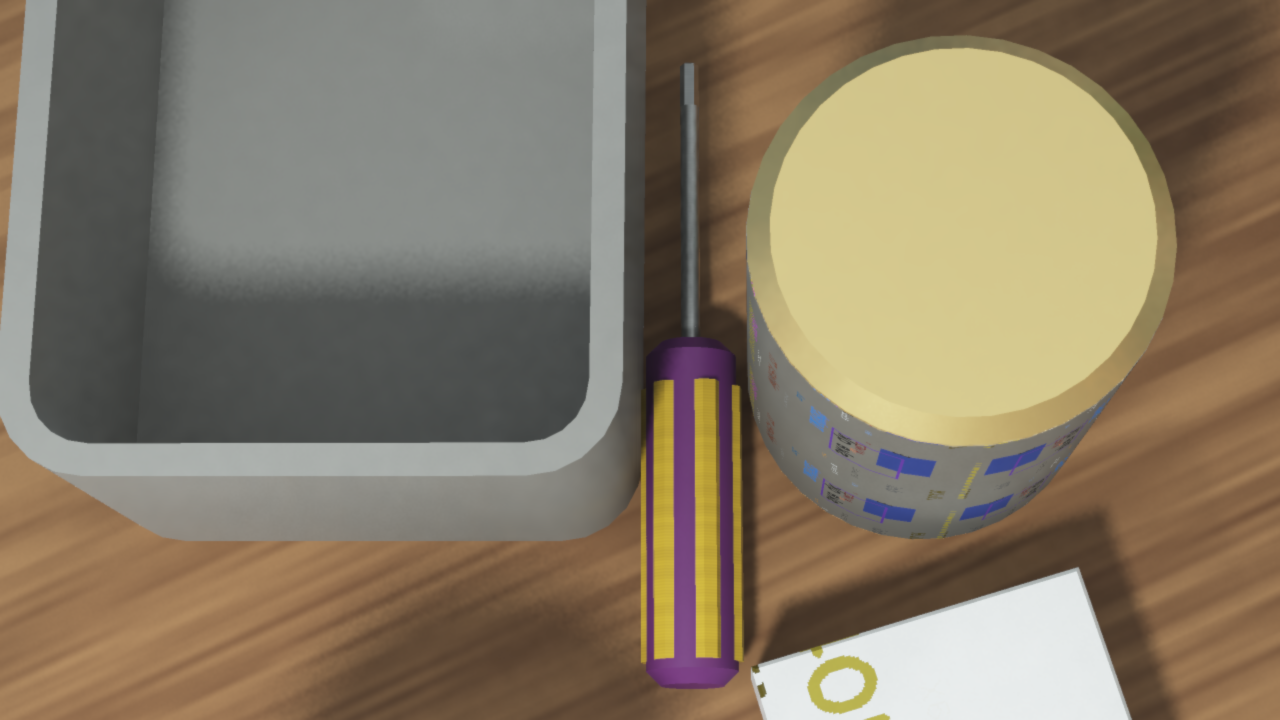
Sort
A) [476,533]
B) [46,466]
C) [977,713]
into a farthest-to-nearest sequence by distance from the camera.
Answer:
[476,533] > [977,713] > [46,466]

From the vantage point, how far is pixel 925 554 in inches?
18.75

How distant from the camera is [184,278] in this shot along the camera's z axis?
1.628 ft

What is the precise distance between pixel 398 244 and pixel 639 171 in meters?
0.060

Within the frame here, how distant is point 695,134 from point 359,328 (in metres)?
0.086

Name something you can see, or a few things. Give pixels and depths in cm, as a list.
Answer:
- can (948,280): 37.7 cm

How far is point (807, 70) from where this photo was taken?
0.504m

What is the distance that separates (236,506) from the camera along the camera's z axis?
441mm

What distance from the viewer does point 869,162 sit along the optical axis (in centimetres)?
38.3

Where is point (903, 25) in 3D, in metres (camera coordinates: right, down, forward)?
(0.060, -0.076, 0.505)

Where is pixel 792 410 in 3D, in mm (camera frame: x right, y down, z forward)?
(28, 9, 412)

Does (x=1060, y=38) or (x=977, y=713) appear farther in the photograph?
(x=1060, y=38)

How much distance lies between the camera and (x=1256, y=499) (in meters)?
0.476

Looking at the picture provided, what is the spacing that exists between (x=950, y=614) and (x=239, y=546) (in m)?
0.155

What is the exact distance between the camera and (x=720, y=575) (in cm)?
45.9

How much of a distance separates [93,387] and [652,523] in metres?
0.119

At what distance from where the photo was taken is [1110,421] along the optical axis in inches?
18.94
